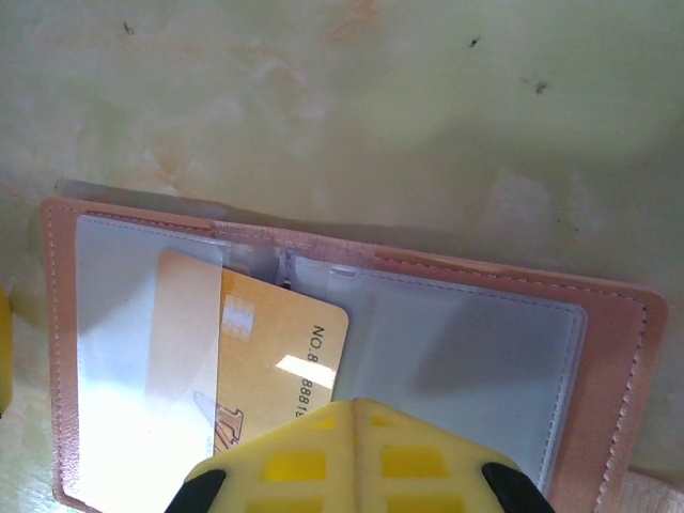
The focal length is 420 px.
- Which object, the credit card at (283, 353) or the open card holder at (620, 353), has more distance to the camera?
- My answer is the credit card.
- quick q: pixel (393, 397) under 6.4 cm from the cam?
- no
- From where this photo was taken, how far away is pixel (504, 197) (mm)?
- The depth is 90 mm.
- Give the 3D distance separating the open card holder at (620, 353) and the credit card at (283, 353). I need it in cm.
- Approximately 7.7 cm.
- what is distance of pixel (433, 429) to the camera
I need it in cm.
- Maybe 7.5 cm.
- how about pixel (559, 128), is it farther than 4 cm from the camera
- yes
